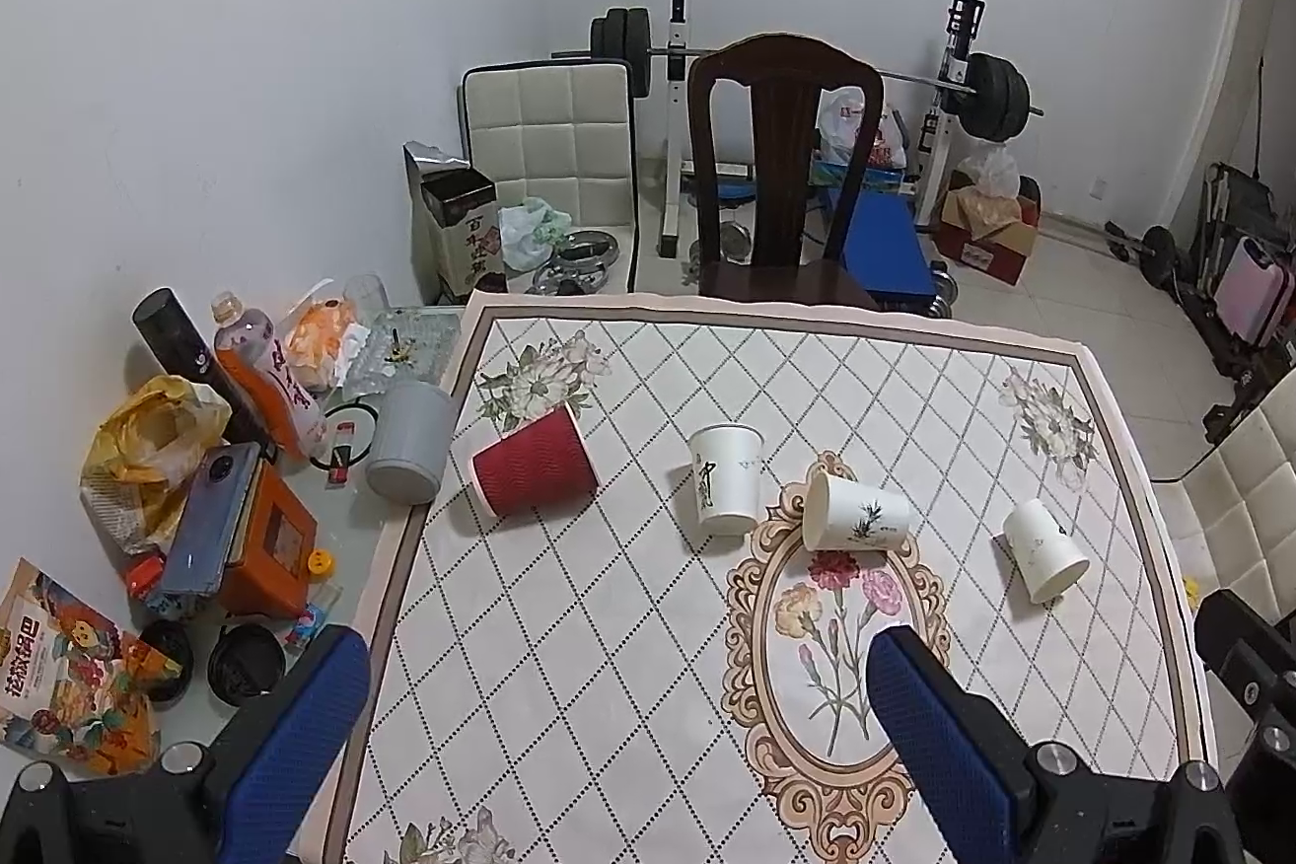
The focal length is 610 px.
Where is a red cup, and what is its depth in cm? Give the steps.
Location: (536, 466)
Edge pixels: (469, 489), (585, 446)
Size in the image = √((585 - 469)² + (489 - 446)²) = 124 px
Physical size ≈ 11.8 cm
Distance = focal length × physical size / size in the image = 610 × 11.8 / 124 = 58.0 cm
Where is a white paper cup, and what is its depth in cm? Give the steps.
Location: (727, 453)
Edge pixels: (725, 423), (725, 536)
Size in the image = 536 - 423 = 113 px
Physical size ≈ 10.7 cm
Distance = focal length × physical size / size in the image = 610 × 10.7 / 113 = 57.8 cm
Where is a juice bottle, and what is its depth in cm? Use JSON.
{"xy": [251, 350], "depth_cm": 52.6}
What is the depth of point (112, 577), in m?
0.470
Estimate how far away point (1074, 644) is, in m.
0.469
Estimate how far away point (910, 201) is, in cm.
207.1
